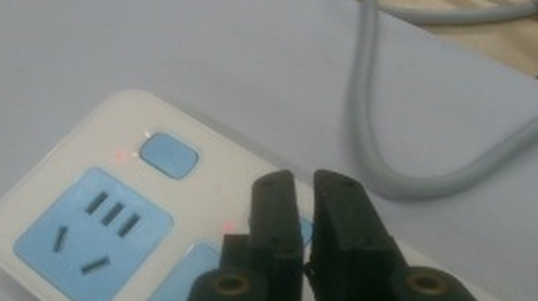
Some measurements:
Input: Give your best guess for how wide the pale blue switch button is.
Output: 0.011 meters
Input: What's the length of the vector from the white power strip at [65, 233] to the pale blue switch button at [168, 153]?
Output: 0.038 meters
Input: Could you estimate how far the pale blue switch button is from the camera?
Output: 0.147 meters
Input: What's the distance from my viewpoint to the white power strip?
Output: 0.134 meters
